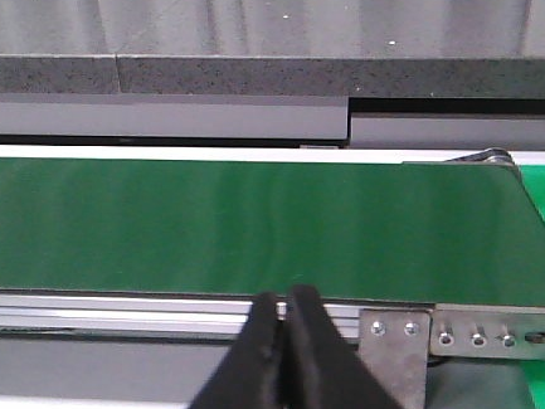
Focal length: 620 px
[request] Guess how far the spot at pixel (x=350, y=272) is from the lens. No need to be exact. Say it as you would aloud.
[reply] Thirty-two centimetres.
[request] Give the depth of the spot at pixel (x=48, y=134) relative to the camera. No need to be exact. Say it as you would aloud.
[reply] Sixty-four centimetres.
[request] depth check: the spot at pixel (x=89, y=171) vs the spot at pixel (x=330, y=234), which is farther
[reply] The spot at pixel (x=89, y=171).
